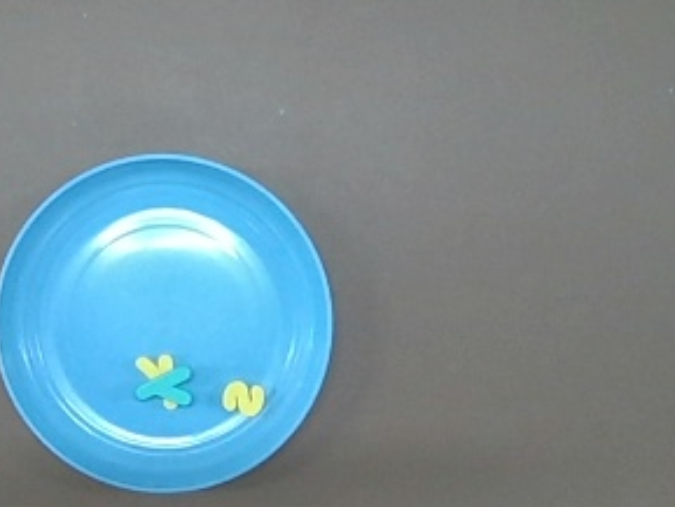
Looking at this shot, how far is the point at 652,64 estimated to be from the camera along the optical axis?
0.586m

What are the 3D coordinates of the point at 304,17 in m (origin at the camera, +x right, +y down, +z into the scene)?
(-0.021, -0.141, 0.555)

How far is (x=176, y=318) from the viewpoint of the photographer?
1.755 ft

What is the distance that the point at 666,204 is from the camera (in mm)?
587

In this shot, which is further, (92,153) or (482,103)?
(482,103)

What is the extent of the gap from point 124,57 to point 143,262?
0.407 feet

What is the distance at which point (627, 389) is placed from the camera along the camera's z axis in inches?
22.91

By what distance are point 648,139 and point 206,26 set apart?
0.275 m

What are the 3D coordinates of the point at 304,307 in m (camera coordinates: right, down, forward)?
(-0.021, 0.032, 0.539)

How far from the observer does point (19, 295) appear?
0.509m

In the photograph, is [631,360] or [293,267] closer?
[293,267]

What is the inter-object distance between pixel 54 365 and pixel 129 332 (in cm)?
4.9

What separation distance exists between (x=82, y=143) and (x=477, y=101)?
239 millimetres

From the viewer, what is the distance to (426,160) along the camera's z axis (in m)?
0.565

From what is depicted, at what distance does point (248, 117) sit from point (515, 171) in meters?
0.164

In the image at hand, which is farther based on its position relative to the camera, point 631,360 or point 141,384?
point 631,360

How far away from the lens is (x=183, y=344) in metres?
0.535

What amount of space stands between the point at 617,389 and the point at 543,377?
0.154 feet

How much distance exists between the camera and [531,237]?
0.574 meters

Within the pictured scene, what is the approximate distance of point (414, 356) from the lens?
56.2cm

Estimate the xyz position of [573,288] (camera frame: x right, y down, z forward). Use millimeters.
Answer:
(141, 22, 578)
